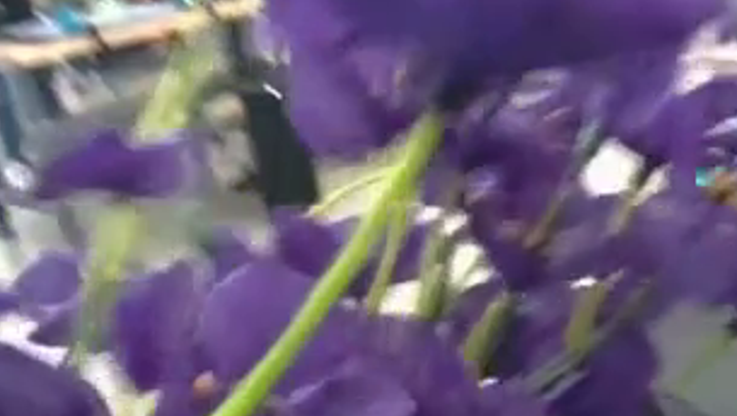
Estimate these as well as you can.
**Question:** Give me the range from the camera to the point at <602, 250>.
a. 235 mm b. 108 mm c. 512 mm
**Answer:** b

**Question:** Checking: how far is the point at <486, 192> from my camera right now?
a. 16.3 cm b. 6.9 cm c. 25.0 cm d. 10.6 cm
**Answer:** d

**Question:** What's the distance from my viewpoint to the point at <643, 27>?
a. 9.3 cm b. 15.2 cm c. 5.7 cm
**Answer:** a

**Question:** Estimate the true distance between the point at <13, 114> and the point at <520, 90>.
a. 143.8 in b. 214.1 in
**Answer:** a

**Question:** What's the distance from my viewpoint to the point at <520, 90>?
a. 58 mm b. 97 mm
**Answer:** b

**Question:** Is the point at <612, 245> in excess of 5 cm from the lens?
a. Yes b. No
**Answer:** a

